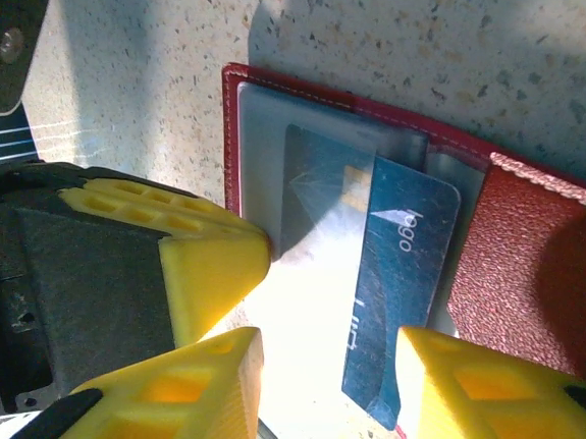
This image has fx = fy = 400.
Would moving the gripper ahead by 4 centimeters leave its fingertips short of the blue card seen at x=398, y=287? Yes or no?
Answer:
no
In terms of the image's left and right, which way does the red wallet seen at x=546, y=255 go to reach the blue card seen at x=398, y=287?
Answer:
left
